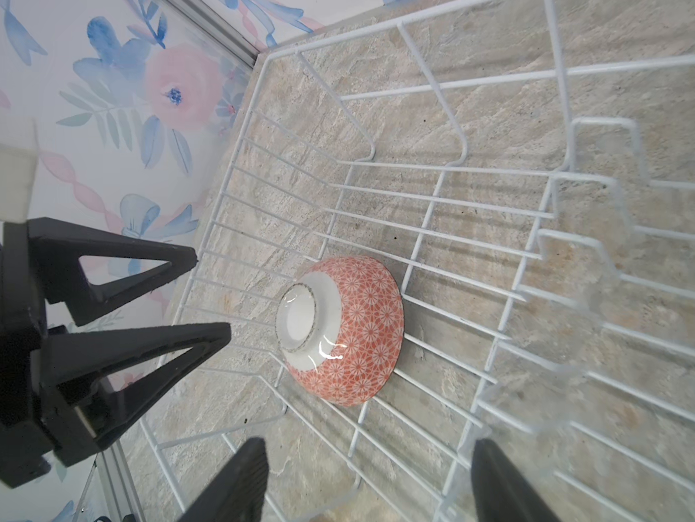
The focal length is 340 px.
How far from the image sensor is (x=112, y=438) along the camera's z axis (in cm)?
17.5

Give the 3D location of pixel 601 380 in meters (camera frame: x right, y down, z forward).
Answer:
(0.145, 0.064, 0.184)

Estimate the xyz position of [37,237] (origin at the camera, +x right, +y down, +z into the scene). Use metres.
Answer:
(-0.157, -0.011, 0.183)

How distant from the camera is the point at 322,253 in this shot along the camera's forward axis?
0.377 meters

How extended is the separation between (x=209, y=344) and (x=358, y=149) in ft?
0.865

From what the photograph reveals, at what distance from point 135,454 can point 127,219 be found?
36.9cm

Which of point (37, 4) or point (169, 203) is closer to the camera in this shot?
point (37, 4)

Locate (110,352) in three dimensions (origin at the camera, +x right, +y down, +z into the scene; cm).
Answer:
(-10.2, 3.7, 15.4)

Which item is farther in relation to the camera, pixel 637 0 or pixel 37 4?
pixel 37 4

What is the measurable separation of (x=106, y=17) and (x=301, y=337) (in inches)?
24.43

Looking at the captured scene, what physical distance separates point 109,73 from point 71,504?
28.78 inches

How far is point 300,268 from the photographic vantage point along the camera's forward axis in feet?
1.315

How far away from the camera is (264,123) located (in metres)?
0.552

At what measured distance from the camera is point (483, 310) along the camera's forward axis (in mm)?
242

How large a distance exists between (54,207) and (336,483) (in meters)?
0.584

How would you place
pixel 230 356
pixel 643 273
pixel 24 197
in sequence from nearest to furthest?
pixel 24 197, pixel 643 273, pixel 230 356

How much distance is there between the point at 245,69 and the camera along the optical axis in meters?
0.705

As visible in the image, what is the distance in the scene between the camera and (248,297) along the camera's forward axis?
0.458 meters

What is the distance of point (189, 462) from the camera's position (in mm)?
457

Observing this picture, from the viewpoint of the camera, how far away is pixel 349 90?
1.383 feet

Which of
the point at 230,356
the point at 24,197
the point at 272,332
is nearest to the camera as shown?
the point at 24,197

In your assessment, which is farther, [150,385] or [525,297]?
[525,297]

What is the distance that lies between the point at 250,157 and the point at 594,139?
0.471 m
